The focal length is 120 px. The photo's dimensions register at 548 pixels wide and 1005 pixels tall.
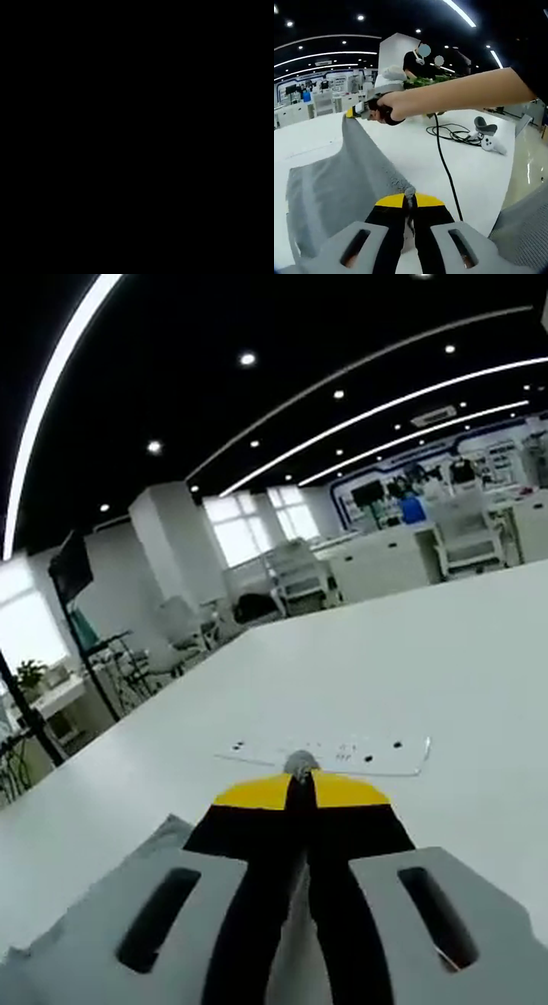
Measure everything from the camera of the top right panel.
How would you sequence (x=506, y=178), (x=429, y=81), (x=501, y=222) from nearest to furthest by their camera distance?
(x=501, y=222)
(x=506, y=178)
(x=429, y=81)

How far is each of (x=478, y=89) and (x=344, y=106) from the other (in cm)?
276.8

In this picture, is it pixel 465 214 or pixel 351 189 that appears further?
pixel 351 189

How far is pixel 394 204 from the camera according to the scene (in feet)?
0.27

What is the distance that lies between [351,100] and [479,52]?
4.59 metres

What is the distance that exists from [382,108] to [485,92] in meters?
0.21

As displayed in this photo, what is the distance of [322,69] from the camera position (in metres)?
4.07

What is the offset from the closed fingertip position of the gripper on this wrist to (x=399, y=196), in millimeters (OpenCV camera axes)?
(-12, -1, -28)

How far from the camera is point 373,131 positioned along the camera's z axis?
0.59 metres

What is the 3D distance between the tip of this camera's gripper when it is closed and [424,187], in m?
0.18

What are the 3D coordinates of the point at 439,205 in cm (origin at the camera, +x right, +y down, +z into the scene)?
(2.1, 5.3, 8.2)

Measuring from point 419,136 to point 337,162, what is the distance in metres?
0.37

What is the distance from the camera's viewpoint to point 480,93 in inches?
6.57

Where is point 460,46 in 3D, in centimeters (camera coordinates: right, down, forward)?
(170.9, -321.4, 309.2)

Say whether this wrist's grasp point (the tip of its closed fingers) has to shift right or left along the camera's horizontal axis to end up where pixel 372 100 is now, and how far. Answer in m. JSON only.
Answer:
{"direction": "left", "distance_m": 0.091}

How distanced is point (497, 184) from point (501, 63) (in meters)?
5.71

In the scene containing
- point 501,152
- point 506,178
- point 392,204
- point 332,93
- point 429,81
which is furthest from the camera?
point 332,93

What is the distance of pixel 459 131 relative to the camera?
657 millimetres

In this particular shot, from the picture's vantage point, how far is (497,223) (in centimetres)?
16.7

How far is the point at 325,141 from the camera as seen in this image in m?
0.45

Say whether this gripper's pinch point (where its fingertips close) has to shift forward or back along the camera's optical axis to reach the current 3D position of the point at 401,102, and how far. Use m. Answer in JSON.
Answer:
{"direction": "forward", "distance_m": 0.105}

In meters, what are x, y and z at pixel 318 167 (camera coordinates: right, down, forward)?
(-0.298, 0.093, 0.295)

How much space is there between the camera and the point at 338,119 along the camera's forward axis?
76.6 centimetres

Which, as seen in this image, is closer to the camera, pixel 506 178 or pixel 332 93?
pixel 506 178

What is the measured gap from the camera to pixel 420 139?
54.1 centimetres

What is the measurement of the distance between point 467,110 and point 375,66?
5.54 metres

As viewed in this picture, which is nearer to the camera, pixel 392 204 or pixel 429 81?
pixel 392 204
